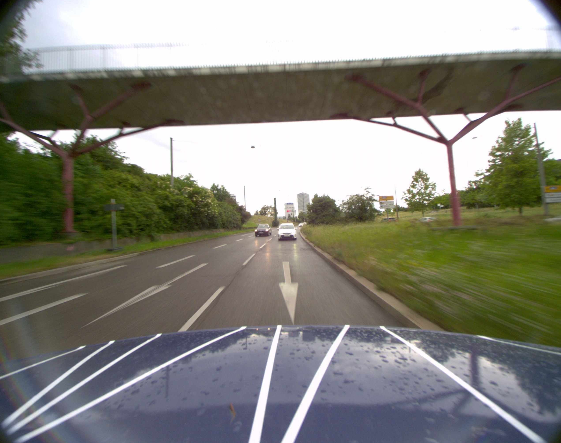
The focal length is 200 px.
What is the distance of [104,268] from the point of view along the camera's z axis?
847cm

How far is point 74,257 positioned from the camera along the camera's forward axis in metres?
9.79

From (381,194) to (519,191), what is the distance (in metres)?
17.9

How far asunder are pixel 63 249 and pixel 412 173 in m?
56.0

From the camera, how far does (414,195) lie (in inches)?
1814

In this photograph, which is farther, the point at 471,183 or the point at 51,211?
the point at 471,183

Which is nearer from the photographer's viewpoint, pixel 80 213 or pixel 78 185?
pixel 80 213

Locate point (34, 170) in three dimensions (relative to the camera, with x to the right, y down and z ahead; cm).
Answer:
(-1361, -284, 1109)

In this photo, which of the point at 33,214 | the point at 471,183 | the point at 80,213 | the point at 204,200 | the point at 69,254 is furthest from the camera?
the point at 471,183

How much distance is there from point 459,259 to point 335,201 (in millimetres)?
23049

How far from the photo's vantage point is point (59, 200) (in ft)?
31.5

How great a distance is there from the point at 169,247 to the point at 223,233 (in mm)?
12859

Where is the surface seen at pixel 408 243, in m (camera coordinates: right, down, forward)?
(4.91, 0.87, 7.72)

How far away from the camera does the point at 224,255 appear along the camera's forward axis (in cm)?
1113

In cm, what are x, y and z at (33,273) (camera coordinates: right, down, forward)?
(-848, 179, 683)

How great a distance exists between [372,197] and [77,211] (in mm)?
28073

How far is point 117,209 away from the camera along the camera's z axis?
10.9 metres

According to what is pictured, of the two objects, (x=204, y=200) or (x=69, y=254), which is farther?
(x=204, y=200)

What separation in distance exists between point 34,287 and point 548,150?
148ft

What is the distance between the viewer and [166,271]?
7523 mm

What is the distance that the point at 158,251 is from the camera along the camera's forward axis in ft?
41.9

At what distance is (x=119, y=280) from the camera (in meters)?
6.57

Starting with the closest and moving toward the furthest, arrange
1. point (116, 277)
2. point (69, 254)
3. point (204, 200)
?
point (116, 277), point (69, 254), point (204, 200)
